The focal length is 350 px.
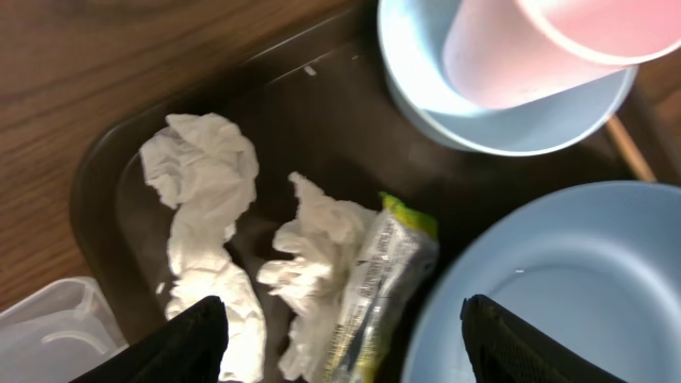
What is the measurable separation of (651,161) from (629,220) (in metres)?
0.05

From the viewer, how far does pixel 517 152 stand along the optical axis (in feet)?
0.49

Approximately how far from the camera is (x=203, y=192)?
16.1 cm

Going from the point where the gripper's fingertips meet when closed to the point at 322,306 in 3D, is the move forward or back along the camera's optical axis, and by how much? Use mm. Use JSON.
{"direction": "forward", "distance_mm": 66}

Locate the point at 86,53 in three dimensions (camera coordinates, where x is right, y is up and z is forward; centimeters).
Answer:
(-14.5, 7.8, 19.3)

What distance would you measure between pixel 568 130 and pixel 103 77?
0.24 meters

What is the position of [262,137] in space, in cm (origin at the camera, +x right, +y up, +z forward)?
(-4.5, 3.0, 19.2)

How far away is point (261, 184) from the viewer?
189mm

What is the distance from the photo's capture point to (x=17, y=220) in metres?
0.18

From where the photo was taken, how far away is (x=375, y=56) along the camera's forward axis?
0.20 m

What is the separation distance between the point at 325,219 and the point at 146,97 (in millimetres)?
128

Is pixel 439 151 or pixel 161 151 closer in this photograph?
pixel 161 151

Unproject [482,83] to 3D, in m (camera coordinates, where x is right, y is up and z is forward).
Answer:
(0.065, 0.050, 0.159)

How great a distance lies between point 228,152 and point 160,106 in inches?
2.10

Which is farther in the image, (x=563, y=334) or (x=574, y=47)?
(x=563, y=334)

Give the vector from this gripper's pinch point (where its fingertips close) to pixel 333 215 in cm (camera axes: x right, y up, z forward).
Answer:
(-0.3, 2.4, 5.7)

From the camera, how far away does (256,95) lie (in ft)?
0.64

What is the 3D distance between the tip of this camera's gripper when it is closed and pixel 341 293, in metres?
0.06

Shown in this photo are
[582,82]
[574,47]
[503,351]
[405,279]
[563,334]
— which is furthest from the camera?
[563,334]

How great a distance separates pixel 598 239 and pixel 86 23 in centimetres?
30.8

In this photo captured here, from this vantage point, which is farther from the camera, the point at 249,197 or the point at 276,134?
the point at 276,134

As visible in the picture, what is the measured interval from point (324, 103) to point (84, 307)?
16.4 centimetres

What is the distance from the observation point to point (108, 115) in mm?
191

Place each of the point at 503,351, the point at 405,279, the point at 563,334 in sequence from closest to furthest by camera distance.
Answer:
1. the point at 503,351
2. the point at 405,279
3. the point at 563,334

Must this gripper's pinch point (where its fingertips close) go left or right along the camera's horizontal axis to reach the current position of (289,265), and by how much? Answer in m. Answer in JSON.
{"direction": "left", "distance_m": 0.024}

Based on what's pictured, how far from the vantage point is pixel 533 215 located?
6.40 inches

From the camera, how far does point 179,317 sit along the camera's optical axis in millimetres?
77
